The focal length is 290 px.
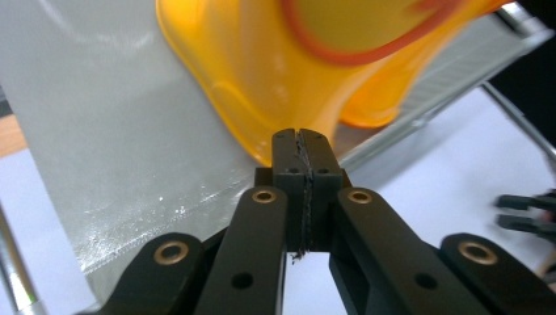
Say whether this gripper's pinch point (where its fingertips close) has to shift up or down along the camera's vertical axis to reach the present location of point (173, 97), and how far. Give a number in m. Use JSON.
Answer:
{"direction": "up", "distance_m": 0.046}

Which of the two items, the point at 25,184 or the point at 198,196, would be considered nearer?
the point at 198,196

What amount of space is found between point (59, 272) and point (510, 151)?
67.1 centimetres

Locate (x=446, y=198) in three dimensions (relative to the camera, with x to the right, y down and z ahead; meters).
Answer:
(0.253, 0.062, 0.426)

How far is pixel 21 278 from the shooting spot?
0.300 metres

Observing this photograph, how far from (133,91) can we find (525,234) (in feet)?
1.820

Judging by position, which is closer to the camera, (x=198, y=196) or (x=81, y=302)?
(x=198, y=196)

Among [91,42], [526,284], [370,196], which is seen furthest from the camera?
[91,42]

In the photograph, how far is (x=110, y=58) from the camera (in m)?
0.211

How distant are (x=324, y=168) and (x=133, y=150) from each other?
15.0 cm

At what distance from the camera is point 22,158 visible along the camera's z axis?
33.9cm

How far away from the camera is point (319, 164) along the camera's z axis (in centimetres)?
8.9

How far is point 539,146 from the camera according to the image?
0.496 m

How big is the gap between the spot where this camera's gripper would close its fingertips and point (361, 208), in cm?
4.2

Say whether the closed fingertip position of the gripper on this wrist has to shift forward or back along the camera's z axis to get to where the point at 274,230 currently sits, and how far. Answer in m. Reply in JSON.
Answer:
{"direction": "back", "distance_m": 0.048}

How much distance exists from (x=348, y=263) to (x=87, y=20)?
0.847 ft

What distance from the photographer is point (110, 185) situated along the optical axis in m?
0.178

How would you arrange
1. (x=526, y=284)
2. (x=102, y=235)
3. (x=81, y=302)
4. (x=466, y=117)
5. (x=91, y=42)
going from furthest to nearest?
(x=466, y=117)
(x=81, y=302)
(x=91, y=42)
(x=102, y=235)
(x=526, y=284)

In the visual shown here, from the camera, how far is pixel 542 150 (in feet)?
1.619

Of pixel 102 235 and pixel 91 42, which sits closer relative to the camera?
pixel 102 235

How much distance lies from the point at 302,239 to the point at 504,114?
58.7cm

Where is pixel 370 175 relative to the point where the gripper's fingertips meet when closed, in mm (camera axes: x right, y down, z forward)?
(125, 24, 305)

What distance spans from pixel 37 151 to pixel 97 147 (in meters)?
0.034

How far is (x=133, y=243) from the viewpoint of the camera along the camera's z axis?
167 millimetres

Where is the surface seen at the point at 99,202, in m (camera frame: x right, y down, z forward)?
(-0.110, 0.028, 0.173)

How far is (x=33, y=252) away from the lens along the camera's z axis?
12.21 inches

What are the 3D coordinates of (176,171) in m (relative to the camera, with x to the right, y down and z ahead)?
(-0.067, 0.009, 0.188)
